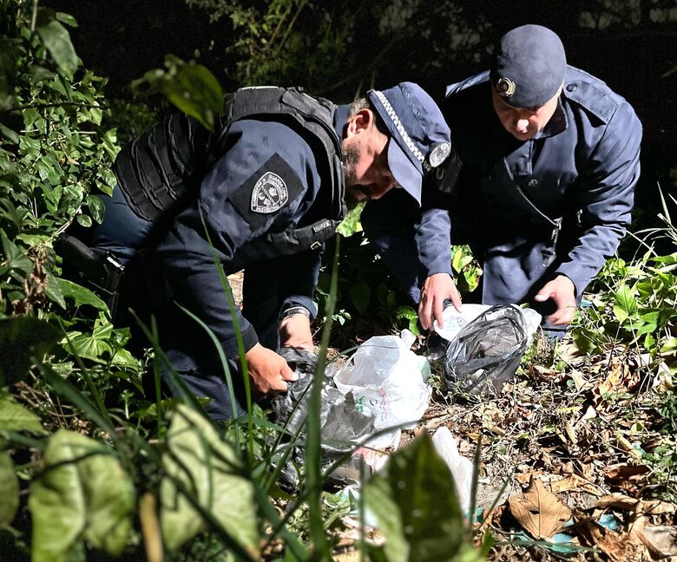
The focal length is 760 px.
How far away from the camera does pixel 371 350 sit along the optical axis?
10.9 ft

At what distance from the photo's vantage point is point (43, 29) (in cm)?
129

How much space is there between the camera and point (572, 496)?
2.58m

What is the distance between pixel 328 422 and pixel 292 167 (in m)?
0.99

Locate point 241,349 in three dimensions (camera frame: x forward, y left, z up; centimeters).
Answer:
(151, 19, -14)

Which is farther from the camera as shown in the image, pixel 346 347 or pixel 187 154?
pixel 346 347

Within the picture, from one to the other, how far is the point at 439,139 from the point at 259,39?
5.41 m

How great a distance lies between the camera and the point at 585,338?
11.4 ft

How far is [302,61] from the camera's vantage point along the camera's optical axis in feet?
24.6

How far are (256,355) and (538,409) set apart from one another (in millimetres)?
1174

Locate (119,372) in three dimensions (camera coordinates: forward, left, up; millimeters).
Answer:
(2334, 672, -281)

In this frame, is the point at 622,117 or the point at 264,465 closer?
the point at 264,465

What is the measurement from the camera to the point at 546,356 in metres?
3.40

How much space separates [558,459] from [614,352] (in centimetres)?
73

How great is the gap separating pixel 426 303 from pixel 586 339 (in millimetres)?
745

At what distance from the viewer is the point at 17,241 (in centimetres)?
224

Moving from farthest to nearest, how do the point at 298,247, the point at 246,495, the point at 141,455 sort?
the point at 298,247, the point at 141,455, the point at 246,495

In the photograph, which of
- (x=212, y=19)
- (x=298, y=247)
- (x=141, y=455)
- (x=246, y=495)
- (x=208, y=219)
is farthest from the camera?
(x=212, y=19)

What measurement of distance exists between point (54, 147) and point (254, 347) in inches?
42.4

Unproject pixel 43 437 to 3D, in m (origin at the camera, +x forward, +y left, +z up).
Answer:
(1.40, 0.54, -0.29)

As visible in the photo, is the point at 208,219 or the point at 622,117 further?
the point at 622,117

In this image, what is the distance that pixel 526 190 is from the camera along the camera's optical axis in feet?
12.4

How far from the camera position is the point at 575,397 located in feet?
10.2
